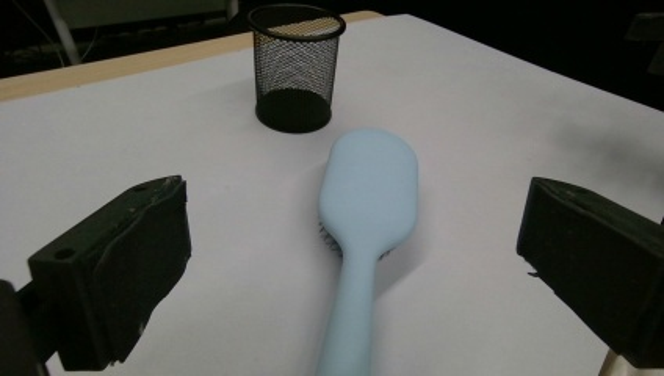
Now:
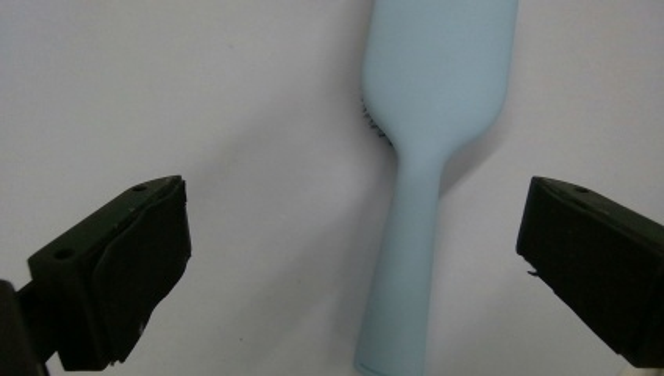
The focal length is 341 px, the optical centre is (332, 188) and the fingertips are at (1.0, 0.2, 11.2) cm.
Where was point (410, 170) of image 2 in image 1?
[351, 259]
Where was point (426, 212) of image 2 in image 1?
[364, 289]
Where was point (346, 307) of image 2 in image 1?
out of view
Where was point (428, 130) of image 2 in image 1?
[364, 232]
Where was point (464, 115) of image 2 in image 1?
[389, 223]
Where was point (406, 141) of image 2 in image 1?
[349, 240]
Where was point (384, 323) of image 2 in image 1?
out of view
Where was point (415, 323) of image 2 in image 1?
out of view
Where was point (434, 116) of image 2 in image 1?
[368, 223]
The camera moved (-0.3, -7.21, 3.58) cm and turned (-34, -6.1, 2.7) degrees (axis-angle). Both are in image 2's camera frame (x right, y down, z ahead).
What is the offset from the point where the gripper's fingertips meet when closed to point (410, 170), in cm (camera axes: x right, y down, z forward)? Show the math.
Same point in image 1: (351, 259)
Lens distortion: small
With the camera's turn undone = (351, 259) rotated by (34, 6.1, -2.7) degrees = (390, 46)
Parallax in y = 46 - 170 = -124 px
Pixels from centre = 46 - 188 = -142 px
Depth = (focal length × move down - pixels from centre × move ahead) / parallax = (341 × (-7.21) - (-142) × 3.58) / (-124) = (-2458.61 - (-508.36)) / (-124) = -1950.25 / (-124) = 15.7 cm
Right of the camera = (x - centre x) × depth / focal length = (410 - 332) × 15.7 / 341 = 3.6 cm
Down from the camera = (y - centre y) × depth / focal length = (170 - 188) × 15.7 / 341 = -0.8 cm
Offset = (right, down, depth) - fingertips = (3.6, -0.8, 15.7) - (1.0, 0.2, 11.2) = (2.6, -1.0, 4.5) cm
Between the fingers? no
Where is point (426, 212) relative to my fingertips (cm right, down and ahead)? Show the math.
Same point in image 1: (364, 289)
Lens distortion: small
With the camera's turn undone = (364, 289) rotated by (34, 6.1, -2.7) degrees = (402, 78)
Parallax in y = 78 - 212 = -134 px
Pixels from centre = 78 - 188 = -110 px
Depth = (focal length × move down - pixels from centre × move ahead) / parallax = (341 × (-7.21) - (-110) × 3.58) / (-134) = (-2458.61 - (-393.8)) / (-134) = -2064.81 / (-134) = 15.4 cm
Right of the camera = (x - centre x) × depth / focal length = (426 - 332) × 15.4 / 341 = 4.2 cm
Down from the camera = (y - centre y) × depth / focal length = (212 - 188) × 15.4 / 341 = 1.1 cm
Offset = (right, down, depth) - fingertips = (4.2, 1.1, 15.4) - (1.0, 0.2, 11.2) = (3.2, 0.9, 4.2) cm
Between the fingers? no
